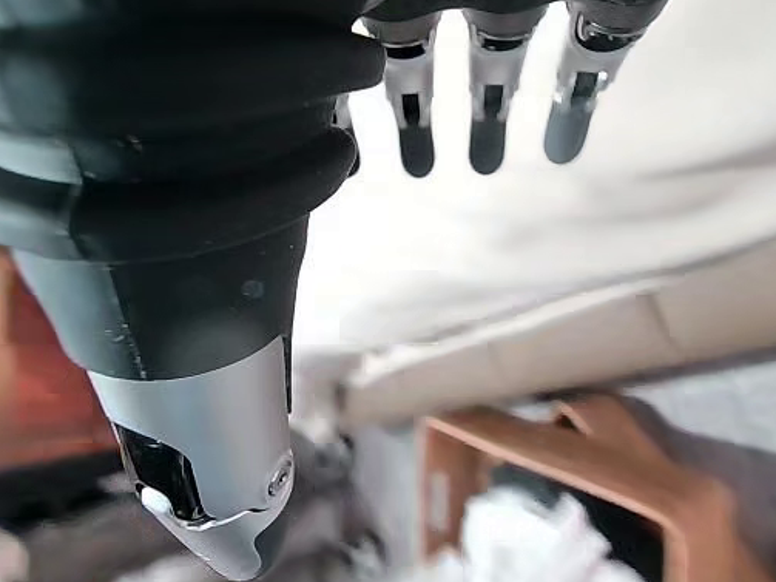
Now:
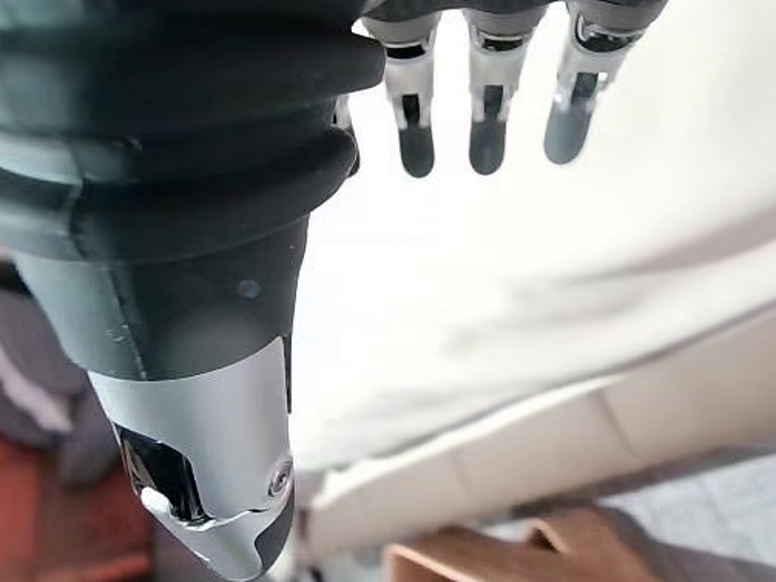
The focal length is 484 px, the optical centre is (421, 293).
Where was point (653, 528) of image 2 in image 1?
[673, 417]
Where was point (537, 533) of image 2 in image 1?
[561, 415]
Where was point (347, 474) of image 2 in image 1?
[384, 358]
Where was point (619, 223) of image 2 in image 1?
[712, 114]
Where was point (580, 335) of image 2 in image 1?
[642, 235]
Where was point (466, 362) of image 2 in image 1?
[518, 257]
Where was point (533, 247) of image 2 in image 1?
[608, 139]
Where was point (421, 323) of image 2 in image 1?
[476, 217]
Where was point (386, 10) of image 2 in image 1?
on the gripper
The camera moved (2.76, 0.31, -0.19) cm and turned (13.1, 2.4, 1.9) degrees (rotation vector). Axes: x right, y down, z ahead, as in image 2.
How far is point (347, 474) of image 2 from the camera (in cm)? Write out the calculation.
Match in image 1: (384, 358)
Lens distortion: small
Corrected for the turn = (384, 358) rotated by (-13.1, -2.4, -1.9) degrees = (365, 479)
Parallax in x = 365 − 347 = 18 px
Pixels from centre = 365 − 421 = -56 px
Depth = (focal length × move right − pixels from centre × move ahead) ÷ parallax = (484 × 2.76 − (-56) × (-0.19)) ÷ 18 = (1335.84 − 10.64) ÷ 18 = 1325.2 ÷ 18 = 73.6 cm
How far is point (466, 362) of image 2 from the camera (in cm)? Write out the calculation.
Match in image 1: (518, 257)
Lens distortion: small
Corrected for the turn = (518, 257) rotated by (-13.1, -2.4, -1.9) degrees = (498, 365)
Parallax in x = 498 − 466 = 32 px
Pixels from centre = 498 − 421 = 77 px
Depth = (focal length × move right − pixels from centre × move ahead) ÷ parallax = (484 × 2.76 − 77 × (-0.19)) ÷ 32 = (1335.84 − (-14.63)) ÷ 32 = 1350.47 ÷ 32 = 42.2 cm
